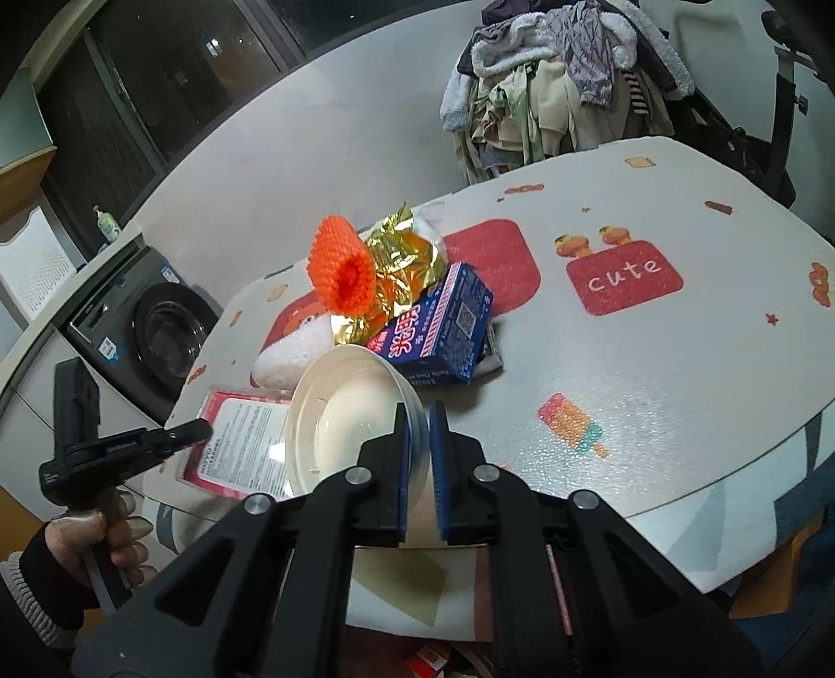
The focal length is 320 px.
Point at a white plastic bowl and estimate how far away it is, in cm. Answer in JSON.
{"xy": [346, 399], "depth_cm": 15.7}
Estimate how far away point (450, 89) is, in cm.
81.9
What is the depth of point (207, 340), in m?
0.588
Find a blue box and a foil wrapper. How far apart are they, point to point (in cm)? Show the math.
Blue box: at (433, 344), depth ~ 19.5 cm
Foil wrapper: at (410, 264), depth ~ 24.9 cm
Offset across the image ~ 6.3 cm
Depth offset = 24.9 - 19.5 = 5.4 cm
Total distance = sqrt(offset across the image**2 + depth offset**2) = sqrt(6.3**2 + 5.4**2) = 8.3 cm
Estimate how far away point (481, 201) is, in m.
0.441
